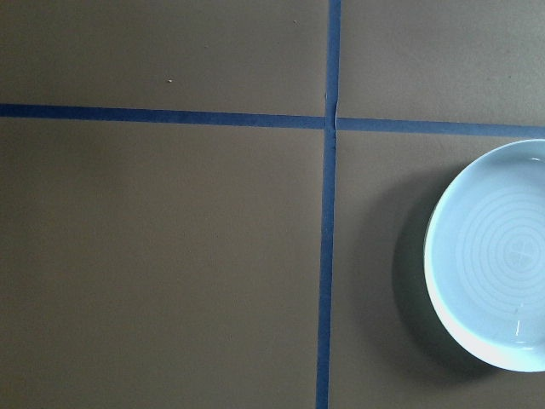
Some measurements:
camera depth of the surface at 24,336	31 centimeters
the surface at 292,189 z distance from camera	32 centimeters
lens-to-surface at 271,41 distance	32 centimeters
